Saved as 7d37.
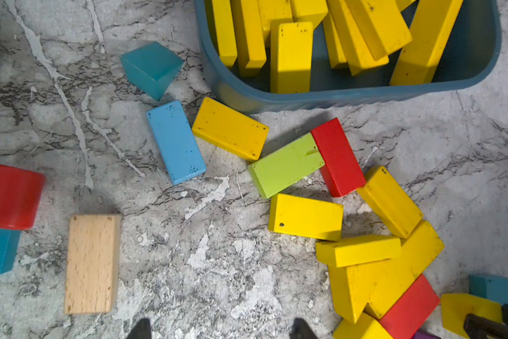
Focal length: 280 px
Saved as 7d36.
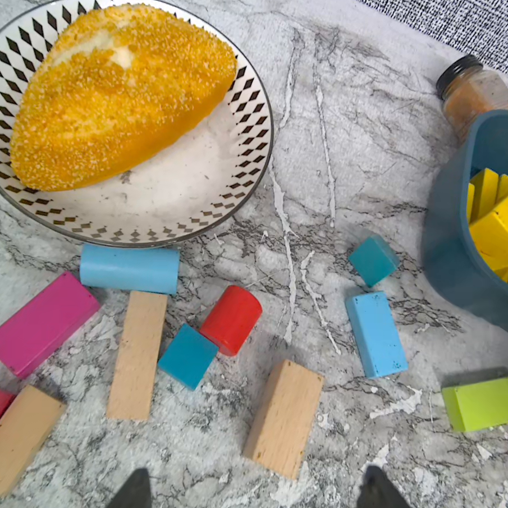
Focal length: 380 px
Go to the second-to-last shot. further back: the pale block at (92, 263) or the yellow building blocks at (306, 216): the yellow building blocks
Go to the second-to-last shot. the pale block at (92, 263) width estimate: 3 cm
